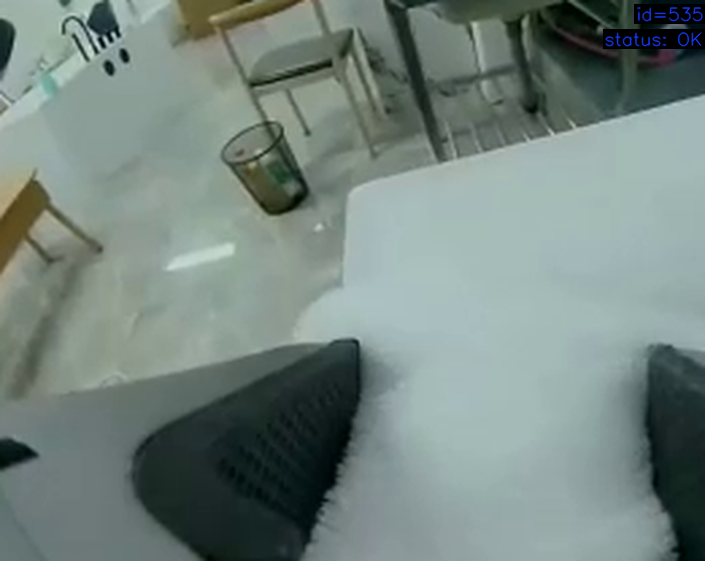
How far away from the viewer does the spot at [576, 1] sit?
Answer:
around 0.655 m
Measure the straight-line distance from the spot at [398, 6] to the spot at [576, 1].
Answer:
around 0.486 m
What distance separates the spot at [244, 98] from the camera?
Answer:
around 2.488 m
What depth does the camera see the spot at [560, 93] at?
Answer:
around 1.025 m
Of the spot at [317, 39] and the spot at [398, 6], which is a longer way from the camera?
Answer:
the spot at [317, 39]
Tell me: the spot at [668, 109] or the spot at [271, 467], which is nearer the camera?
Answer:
the spot at [271, 467]
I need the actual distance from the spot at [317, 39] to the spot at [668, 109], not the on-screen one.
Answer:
around 1.606 m
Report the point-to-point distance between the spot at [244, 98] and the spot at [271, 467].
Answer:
around 2.754 m
